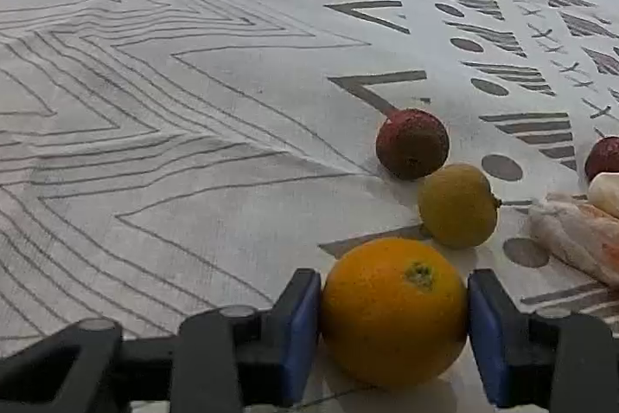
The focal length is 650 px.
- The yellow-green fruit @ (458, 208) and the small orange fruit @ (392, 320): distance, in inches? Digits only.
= 3.2
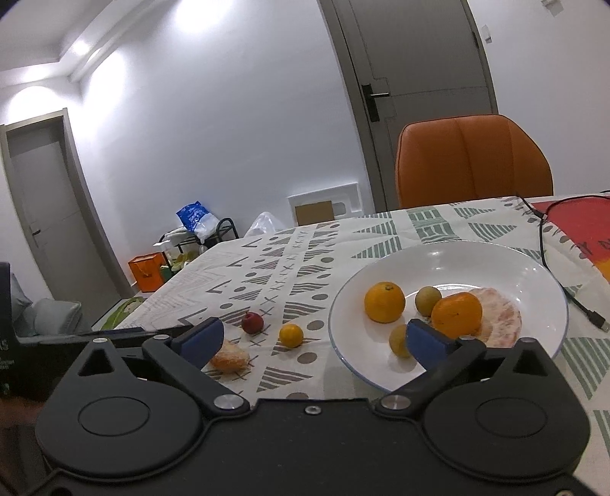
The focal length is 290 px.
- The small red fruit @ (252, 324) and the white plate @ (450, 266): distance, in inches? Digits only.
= 9.0
